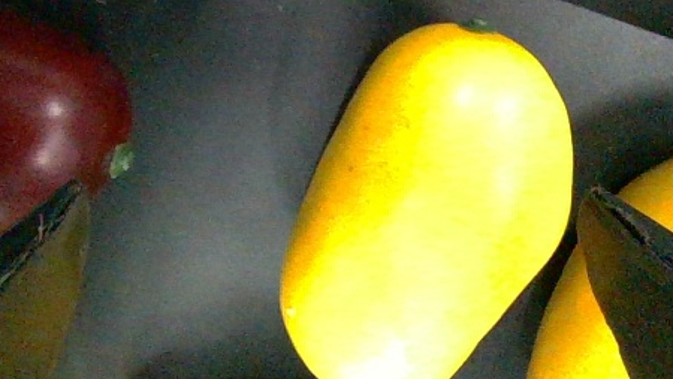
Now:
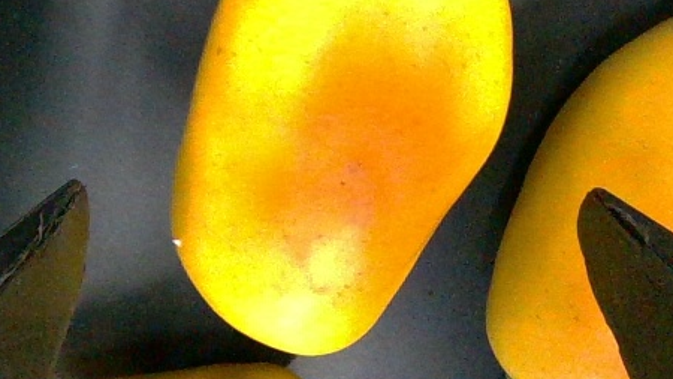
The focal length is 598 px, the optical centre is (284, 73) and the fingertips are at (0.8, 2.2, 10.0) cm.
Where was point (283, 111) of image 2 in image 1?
[393, 219]
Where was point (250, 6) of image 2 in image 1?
[378, 139]
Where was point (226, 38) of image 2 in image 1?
[356, 159]
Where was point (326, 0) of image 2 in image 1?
[438, 140]
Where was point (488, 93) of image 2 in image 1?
[552, 216]
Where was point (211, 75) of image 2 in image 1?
[337, 186]
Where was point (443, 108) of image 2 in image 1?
[517, 227]
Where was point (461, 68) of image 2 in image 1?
[534, 197]
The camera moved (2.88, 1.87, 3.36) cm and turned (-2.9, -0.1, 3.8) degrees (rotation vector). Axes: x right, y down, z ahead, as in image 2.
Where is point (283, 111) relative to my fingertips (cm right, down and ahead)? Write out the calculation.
In image 1: (393, 219)
Lens distortion: small
Corrected for the turn = (393, 219) rotated by (2.9, 0.1, -3.8) degrees = (401, 180)
Parallax in x = 401 - 283 = 118 px
Pixels from centre = 401 - 284 = 117 px
Depth = (focal length · move right - pixels from centre · move ahead) / parallax = (598 · 2.88 - 117 · 3.36) / 118 = (1722.24 - 393.12) / 118 = 1329.12 / 118 = 11.3 cm
Right of the camera = (x - centre x) · depth / focal length = (283 - 284) · 11.3 / 598 = 0.0 cm
Down from the camera = (y - centre y) · depth / focal length = (111 - 73) · 11.3 / 598 = 0.7 cm
Offset = (right, down, depth) - fingertips = (0.0, 0.7, 11.3) - (0.8, 2.2, 10.0) = (-0.8, -1.5, 1.3) cm
Is that point where the fingertips would close? no
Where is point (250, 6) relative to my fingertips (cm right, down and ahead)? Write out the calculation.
In image 1: (378, 139)
Lens distortion: small
Corrected for the turn = (378, 139) rotated by (2.9, 0.1, -3.8) degrees = (382, 102)
Parallax in x = 382 - 250 = 132 px
Pixels from centre = 382 - 284 = 98 px
Depth = (focal length · move right - pixels from centre · move ahead) / parallax = (598 · 2.88 - 98 · 3.36) / 132 = (1722.24 - 329.28) / 132 = 1392.96 / 132 = 10.6 cm
Right of the camera = (x - centre x) · depth / focal length = (250 - 284) · 10.6 / 598 = -0.6 cm
Down from the camera = (y - centre y) · depth / focal length = (6 - 73) · 10.6 / 598 = -1.2 cm
Offset = (right, down, depth) - fingertips = (-0.6, -1.2, 10.6) - (0.8, 2.2, 10.0) = (-1.4, -3.4, 0.6) cm
Is that point where the fingertips would close? no
